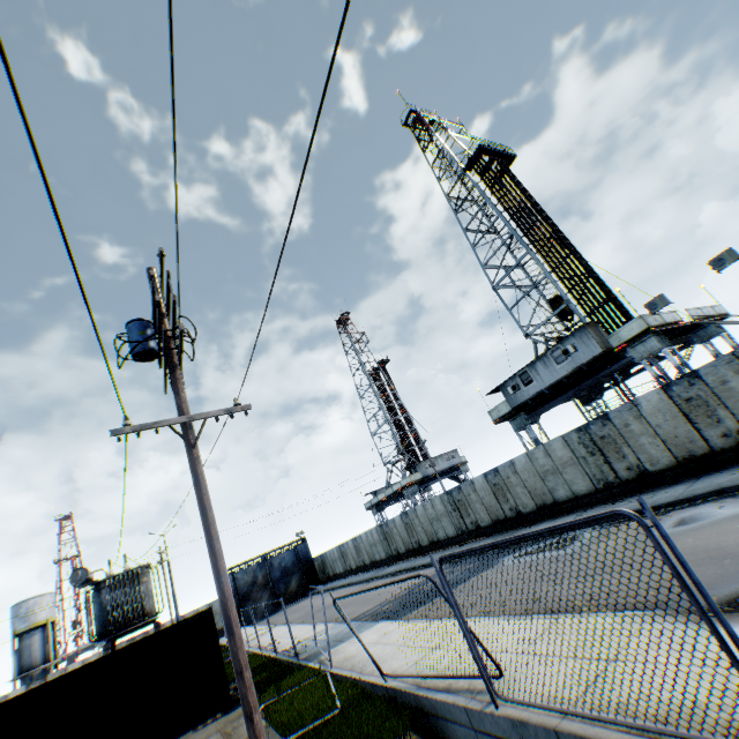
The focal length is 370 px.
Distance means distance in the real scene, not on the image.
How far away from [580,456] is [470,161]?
24.3m

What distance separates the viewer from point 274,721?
8969mm

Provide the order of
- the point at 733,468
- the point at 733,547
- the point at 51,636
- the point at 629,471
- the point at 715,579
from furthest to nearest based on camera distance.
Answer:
the point at 51,636
the point at 629,471
the point at 733,468
the point at 733,547
the point at 715,579

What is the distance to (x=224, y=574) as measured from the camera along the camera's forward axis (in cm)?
584

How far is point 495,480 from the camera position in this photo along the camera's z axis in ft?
72.4

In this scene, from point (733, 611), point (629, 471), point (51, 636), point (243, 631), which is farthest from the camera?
point (51, 636)

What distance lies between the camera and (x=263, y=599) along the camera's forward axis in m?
42.6

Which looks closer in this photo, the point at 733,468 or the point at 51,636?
the point at 733,468

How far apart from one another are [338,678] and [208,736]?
382 cm

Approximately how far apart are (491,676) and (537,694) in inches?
36.8

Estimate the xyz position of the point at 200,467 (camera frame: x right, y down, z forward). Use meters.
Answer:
(-2.99, 1.72, 6.53)

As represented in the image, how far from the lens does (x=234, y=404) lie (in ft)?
24.1

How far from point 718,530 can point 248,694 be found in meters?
10.6

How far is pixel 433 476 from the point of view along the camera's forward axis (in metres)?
46.7

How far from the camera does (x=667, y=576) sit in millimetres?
7668

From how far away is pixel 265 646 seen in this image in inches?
793

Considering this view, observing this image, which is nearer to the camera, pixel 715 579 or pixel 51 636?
pixel 715 579

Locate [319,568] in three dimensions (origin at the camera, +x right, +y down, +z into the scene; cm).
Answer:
(-633, 2512, 4659)

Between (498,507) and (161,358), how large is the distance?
20548mm

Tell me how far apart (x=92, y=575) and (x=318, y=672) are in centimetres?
1624

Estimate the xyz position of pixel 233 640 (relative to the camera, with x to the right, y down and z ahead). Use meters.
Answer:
(-2.01, 4.00, 5.46)

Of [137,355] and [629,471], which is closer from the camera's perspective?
[137,355]

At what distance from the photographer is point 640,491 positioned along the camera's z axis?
15578 millimetres
